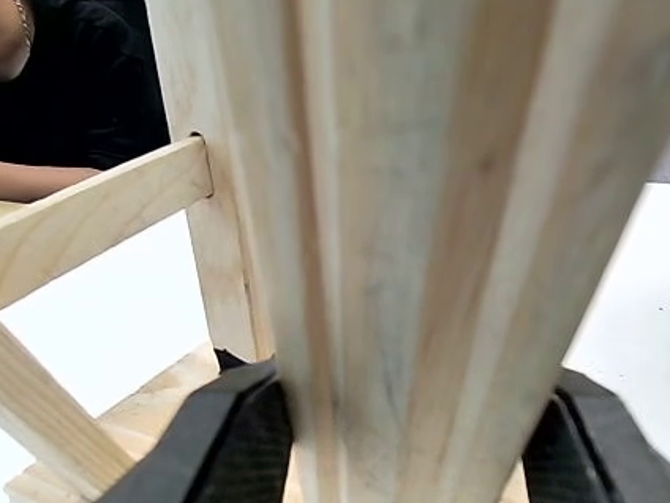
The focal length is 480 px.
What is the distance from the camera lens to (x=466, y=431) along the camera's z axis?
0.068 metres

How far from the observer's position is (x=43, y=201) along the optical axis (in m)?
0.170

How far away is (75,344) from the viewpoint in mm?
369

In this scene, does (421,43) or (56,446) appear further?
(56,446)

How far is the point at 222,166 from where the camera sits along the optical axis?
0.197 m

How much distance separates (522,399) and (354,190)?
0.037 meters

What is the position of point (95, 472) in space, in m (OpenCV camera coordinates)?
(-0.088, 0.082, 0.180)

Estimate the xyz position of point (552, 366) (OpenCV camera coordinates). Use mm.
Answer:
(29, 15, 60)

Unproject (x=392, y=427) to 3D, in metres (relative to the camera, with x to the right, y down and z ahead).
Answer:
(0.009, 0.028, 0.072)

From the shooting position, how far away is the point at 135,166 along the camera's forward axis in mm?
181

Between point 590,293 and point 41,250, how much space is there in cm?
16.7

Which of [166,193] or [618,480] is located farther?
[166,193]

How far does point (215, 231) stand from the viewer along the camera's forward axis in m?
0.215

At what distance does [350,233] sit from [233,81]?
0.068 ft

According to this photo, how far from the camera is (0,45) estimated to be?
0.851 meters

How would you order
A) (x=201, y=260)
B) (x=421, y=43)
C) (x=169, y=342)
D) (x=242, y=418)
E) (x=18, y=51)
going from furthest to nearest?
(x=18, y=51) → (x=169, y=342) → (x=201, y=260) → (x=242, y=418) → (x=421, y=43)

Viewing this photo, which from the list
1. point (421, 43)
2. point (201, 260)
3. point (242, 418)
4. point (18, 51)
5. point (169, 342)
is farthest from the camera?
point (18, 51)

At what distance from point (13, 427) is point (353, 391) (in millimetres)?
138

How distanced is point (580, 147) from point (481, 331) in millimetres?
25

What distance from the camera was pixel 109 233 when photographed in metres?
0.181

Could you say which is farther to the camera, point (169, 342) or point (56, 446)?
point (169, 342)

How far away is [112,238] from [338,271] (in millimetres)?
142

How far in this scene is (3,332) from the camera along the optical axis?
0.142 meters
